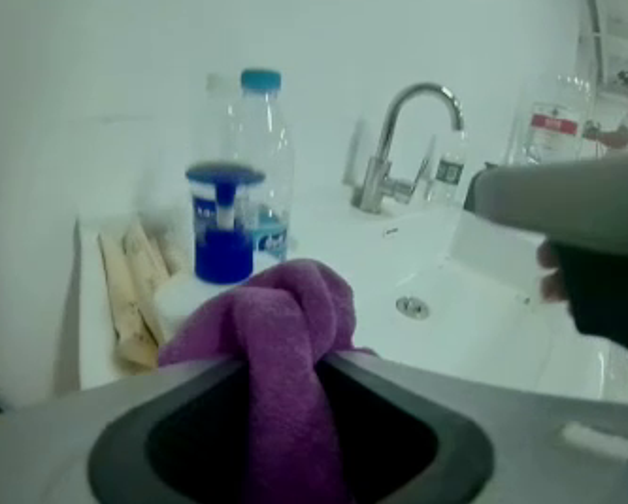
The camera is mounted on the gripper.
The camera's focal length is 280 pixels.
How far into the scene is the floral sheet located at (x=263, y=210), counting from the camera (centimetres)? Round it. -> not in the image
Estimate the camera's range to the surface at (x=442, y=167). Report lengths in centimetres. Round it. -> 71 centimetres
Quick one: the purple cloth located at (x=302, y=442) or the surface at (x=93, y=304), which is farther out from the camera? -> the surface at (x=93, y=304)
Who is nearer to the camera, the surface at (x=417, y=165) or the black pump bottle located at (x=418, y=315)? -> black pump bottle not visible
